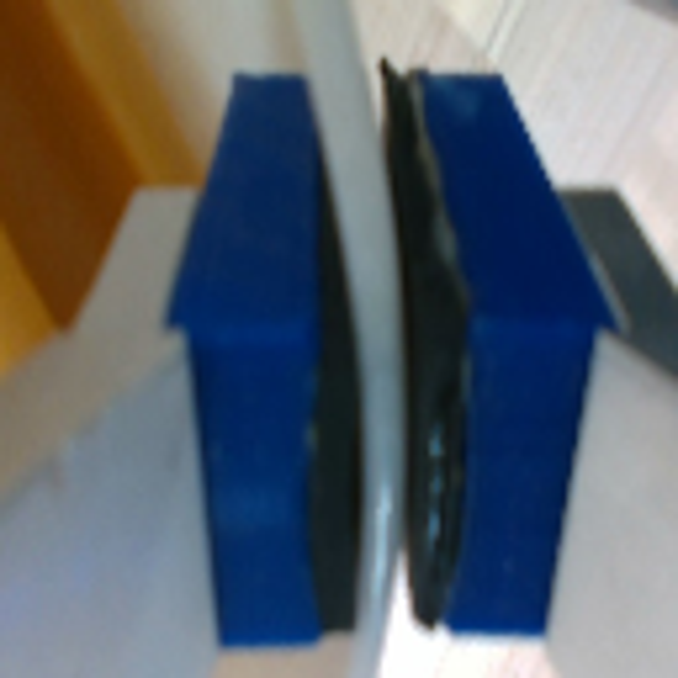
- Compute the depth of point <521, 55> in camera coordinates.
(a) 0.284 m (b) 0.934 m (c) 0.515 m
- (a)
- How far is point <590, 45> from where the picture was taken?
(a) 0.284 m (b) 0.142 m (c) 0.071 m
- (a)
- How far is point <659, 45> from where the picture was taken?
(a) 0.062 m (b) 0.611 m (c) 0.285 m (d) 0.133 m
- (c)
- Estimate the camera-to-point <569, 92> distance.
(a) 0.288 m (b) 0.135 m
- (a)
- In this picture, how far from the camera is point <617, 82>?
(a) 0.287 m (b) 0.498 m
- (a)
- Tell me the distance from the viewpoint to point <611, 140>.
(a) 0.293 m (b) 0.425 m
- (a)
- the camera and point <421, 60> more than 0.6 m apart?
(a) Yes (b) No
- (b)
